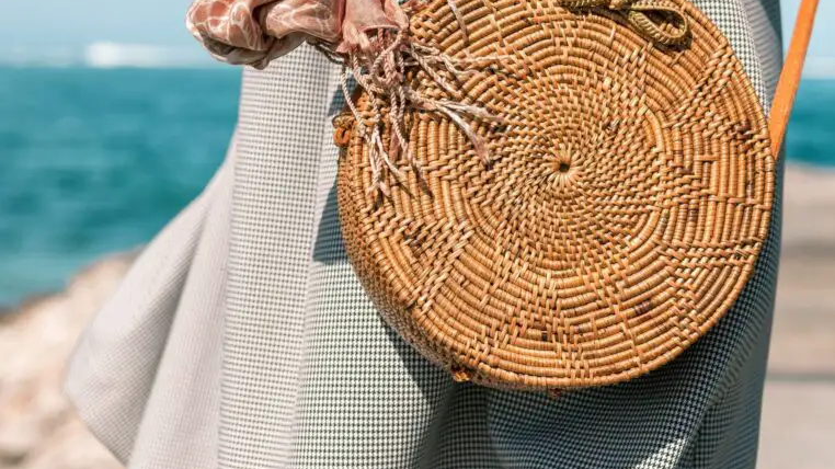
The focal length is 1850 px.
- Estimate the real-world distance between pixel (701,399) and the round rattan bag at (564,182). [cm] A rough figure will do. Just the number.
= 12
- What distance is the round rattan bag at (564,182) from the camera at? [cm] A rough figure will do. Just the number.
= 83
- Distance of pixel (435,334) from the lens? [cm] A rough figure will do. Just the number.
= 81
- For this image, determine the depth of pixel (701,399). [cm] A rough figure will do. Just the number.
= 85
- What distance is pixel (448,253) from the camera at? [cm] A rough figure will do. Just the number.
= 81
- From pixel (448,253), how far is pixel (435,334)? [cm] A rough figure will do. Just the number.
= 4
